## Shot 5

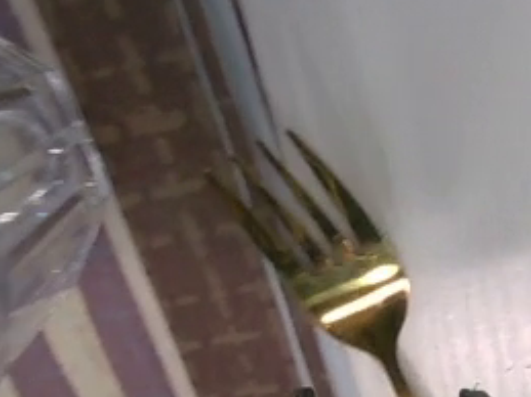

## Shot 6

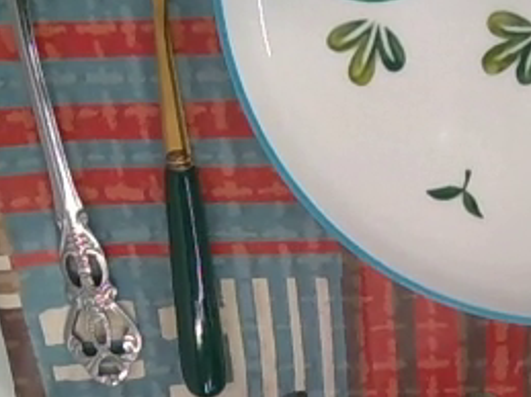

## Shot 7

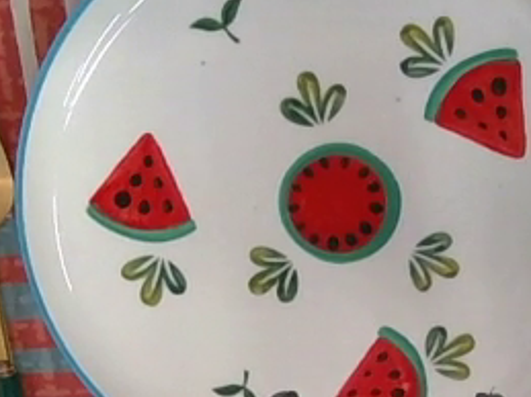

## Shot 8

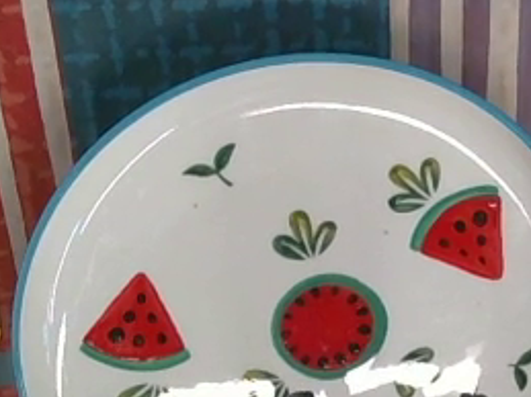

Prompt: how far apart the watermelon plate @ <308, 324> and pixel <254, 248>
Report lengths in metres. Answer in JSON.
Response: {"estimate_m": 0.035}

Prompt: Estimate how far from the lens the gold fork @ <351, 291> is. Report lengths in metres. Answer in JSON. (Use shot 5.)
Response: {"estimate_m": 0.174}

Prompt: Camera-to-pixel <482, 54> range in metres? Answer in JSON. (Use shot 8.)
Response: {"estimate_m": 0.273}

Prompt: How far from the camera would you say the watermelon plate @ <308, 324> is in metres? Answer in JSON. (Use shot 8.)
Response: {"estimate_m": 0.288}

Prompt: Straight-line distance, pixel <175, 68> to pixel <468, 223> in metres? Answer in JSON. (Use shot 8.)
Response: {"estimate_m": 0.112}

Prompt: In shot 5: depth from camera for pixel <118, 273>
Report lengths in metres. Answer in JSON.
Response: {"estimate_m": 0.186}

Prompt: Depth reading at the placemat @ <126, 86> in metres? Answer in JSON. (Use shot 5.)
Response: {"estimate_m": 0.171}

